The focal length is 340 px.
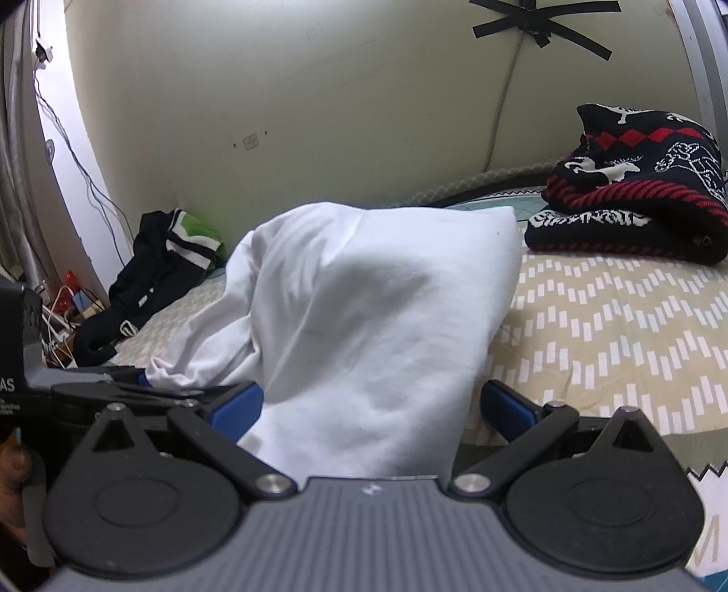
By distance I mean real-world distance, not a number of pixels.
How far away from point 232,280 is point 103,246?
834 mm

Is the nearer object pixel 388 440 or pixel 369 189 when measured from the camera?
pixel 388 440

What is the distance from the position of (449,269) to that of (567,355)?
7.9cm

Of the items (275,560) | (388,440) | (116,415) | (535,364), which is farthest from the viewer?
(535,364)

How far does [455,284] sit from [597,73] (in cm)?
46.2

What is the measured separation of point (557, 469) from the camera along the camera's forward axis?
0.183ft

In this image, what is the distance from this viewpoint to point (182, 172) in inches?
23.31

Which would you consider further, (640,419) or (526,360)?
(526,360)

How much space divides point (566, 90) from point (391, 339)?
45.5 cm

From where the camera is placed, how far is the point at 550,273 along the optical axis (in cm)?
21.5

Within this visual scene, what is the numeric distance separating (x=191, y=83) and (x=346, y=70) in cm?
33.0

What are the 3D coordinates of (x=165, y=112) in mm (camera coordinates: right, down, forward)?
(-439, -409, 522)

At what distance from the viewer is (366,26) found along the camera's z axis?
0.366 metres

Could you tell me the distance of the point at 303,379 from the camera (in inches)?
6.14

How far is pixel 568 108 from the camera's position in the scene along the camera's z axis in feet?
1.141

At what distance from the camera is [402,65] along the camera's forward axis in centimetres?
38.8

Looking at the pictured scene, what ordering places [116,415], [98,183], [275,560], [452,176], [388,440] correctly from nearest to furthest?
[275,560] → [116,415] → [388,440] → [452,176] → [98,183]

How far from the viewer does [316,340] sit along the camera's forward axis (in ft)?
0.517

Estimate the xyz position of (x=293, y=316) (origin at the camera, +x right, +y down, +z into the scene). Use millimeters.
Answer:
(-44, 6, 179)

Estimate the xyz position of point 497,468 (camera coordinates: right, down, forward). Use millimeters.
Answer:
(26, 34, 61)

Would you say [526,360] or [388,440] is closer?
[388,440]

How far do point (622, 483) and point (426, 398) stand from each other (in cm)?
6.6

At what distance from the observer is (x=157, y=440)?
0.237 ft
